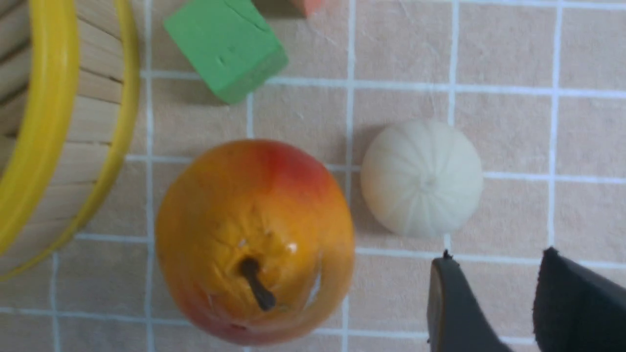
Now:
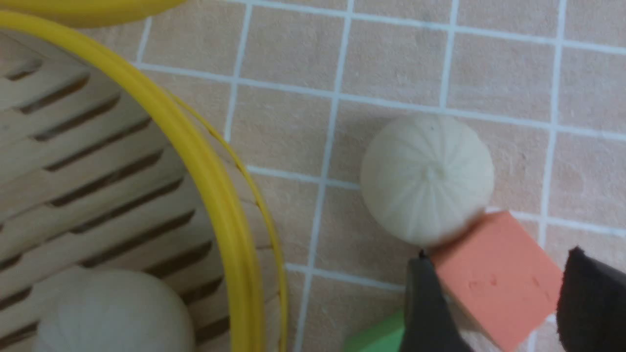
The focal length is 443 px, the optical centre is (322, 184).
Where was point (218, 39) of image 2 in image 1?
out of view
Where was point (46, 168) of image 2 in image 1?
out of view
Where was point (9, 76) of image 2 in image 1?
out of view
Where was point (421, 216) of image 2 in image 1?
moved
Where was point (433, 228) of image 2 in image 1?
moved
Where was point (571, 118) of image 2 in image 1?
out of view
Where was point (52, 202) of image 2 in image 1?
out of view
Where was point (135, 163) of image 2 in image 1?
out of view
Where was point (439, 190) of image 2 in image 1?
moved
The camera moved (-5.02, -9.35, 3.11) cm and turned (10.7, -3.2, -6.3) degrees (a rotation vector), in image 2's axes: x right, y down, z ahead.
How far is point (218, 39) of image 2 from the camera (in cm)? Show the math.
Match in image 1: out of view, so can't triangulate
Depth ≈ 22.1 cm
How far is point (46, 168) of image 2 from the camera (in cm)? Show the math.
Match in image 1: out of view, so can't triangulate
Depth ≈ 18.0 cm
